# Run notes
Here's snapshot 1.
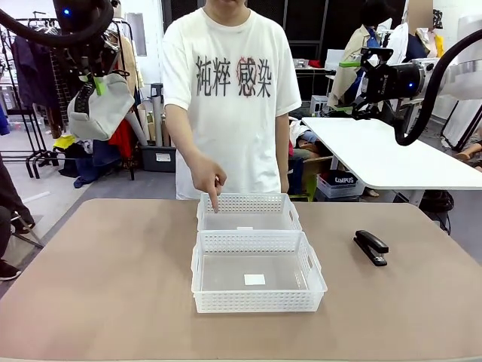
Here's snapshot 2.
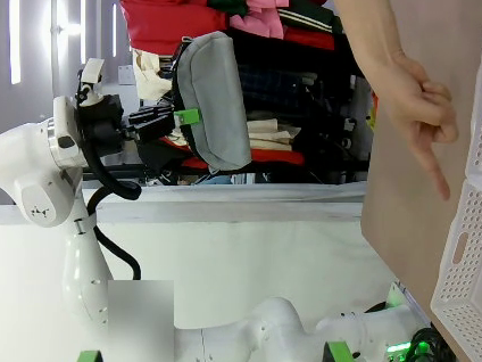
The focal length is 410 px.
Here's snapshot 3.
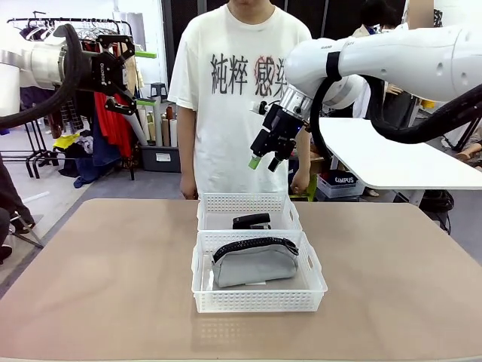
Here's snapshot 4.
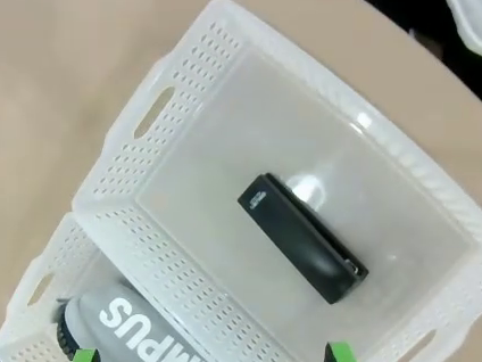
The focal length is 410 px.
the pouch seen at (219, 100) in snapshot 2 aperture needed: 3.4 inches
